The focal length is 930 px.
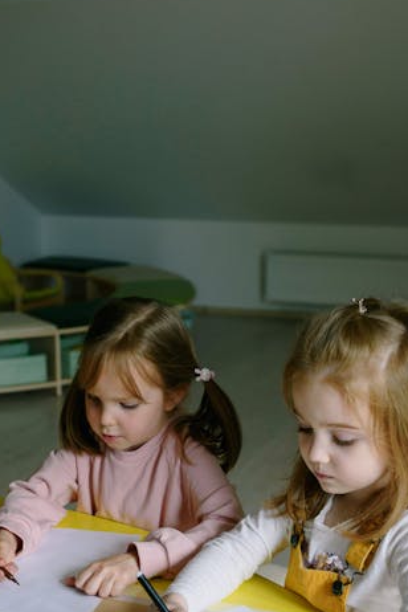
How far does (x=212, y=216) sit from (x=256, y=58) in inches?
77.3

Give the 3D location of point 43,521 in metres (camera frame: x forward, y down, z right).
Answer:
(1.60, 0.38, -0.28)

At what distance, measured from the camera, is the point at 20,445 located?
4.24 m

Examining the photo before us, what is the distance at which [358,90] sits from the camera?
18.4 ft

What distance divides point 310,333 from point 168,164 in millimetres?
5621

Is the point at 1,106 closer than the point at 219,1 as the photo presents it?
No

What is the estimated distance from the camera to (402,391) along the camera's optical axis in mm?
1274

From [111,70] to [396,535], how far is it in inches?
203

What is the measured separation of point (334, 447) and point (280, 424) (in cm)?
331

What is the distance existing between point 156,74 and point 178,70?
0.55 ft

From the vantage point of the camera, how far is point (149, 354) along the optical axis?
5.59ft

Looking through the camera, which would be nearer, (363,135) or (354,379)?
(354,379)

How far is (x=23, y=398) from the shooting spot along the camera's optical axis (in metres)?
5.07

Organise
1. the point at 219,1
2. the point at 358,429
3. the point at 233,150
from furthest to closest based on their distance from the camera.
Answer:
the point at 233,150
the point at 219,1
the point at 358,429

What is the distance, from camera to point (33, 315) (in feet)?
17.4

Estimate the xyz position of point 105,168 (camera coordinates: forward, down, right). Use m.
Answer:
(7.10, -1.04, -0.75)

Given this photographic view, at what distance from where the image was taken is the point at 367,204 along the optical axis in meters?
6.66

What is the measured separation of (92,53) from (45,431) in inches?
102

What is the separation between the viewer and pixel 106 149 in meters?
6.86

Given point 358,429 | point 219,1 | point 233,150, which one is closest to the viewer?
point 358,429

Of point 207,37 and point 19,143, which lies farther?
point 19,143

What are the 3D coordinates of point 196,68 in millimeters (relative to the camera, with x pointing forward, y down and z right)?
(5752, -1439, -46)

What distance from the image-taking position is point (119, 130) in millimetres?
6600
